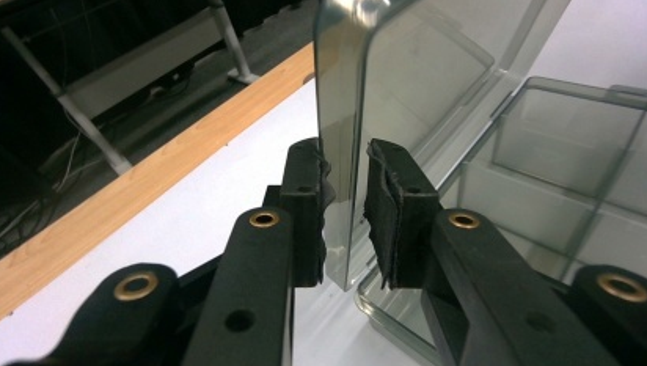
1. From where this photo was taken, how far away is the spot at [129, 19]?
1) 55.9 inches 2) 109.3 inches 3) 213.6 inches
1)
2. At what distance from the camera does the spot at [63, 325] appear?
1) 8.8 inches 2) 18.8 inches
1)
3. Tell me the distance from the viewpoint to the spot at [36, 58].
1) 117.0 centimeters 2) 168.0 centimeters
1)
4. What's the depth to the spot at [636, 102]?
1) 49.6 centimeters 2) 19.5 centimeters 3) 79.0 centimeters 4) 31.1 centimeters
2)
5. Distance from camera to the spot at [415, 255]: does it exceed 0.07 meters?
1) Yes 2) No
1)
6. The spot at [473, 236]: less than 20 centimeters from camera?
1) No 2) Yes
2)
